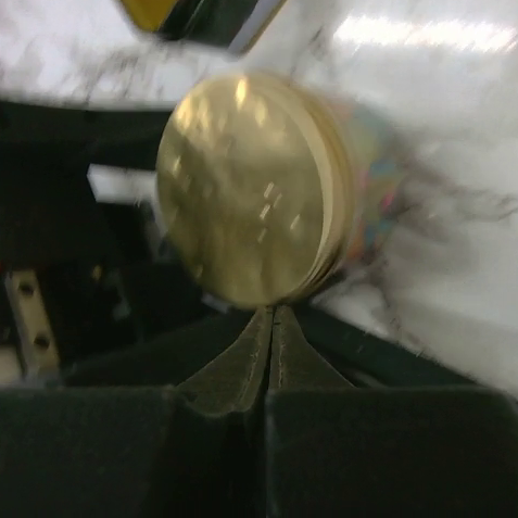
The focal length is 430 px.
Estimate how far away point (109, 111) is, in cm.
16.7
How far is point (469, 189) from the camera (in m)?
0.170
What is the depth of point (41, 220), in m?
0.151
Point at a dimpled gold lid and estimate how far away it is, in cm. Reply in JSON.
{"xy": [242, 154], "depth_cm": 14.3}
